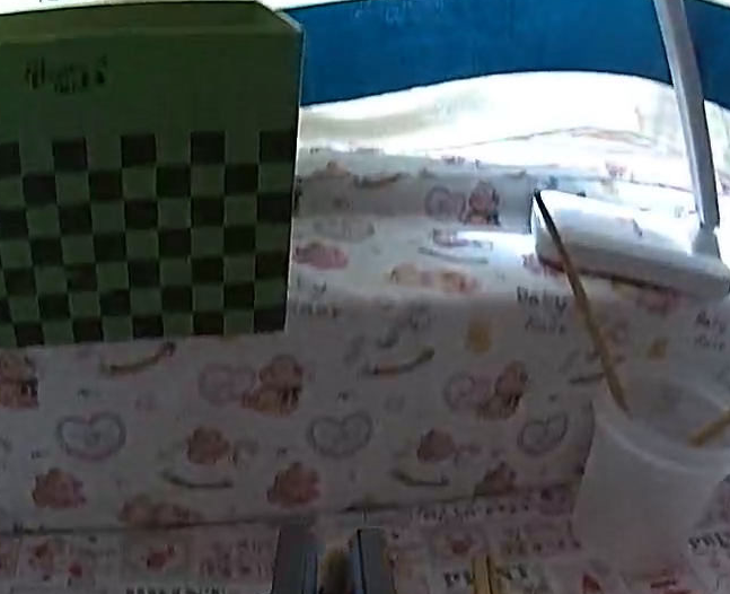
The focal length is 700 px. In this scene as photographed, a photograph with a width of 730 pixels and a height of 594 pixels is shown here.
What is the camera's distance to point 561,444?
424 mm

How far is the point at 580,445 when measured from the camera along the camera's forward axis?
0.430m

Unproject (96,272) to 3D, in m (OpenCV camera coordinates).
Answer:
(-0.109, -0.011, 0.267)

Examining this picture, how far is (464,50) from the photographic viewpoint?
1.334 feet

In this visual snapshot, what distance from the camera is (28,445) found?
319 mm

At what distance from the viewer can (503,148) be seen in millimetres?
451

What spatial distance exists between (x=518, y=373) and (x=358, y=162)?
0.525 ft

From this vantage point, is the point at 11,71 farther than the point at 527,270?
No

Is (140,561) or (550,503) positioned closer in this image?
(140,561)

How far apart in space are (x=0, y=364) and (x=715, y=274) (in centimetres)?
39.5

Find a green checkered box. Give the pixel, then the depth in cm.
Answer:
[90, 202], 25.2 cm

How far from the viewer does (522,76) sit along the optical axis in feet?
1.388

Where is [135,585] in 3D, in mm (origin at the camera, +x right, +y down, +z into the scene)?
(-121, 152, 331)

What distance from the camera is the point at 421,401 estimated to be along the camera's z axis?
14.76 inches

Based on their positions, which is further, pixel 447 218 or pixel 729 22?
pixel 447 218

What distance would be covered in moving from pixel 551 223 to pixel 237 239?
0.599ft

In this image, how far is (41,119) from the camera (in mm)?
230

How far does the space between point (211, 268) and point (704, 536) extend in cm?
36.2
